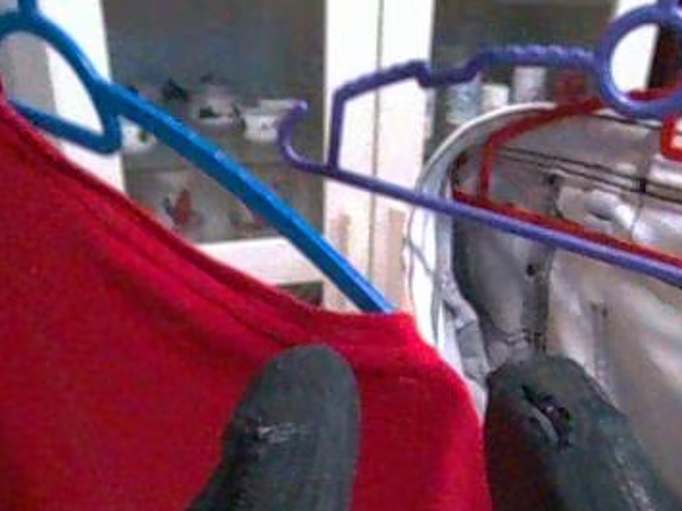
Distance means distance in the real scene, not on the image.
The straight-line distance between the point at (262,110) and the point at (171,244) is 29 in.
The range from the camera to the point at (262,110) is 38 in.
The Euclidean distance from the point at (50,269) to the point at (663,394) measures 13 in.
